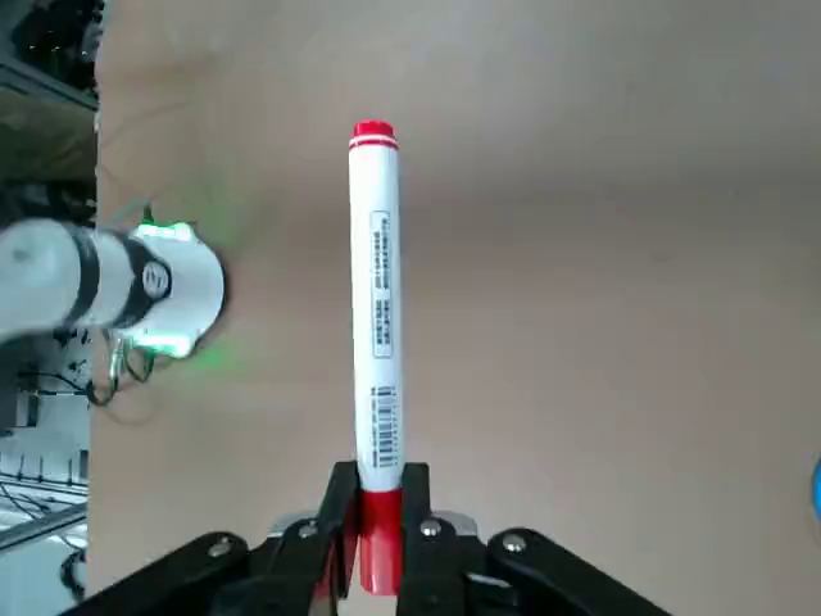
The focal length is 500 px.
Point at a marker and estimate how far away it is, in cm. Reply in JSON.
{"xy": [372, 148], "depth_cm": 15.1}
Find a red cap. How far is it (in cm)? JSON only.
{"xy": [380, 542], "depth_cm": 14.4}
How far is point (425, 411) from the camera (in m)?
0.60
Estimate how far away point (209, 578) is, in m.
0.10
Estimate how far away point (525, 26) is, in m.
0.58
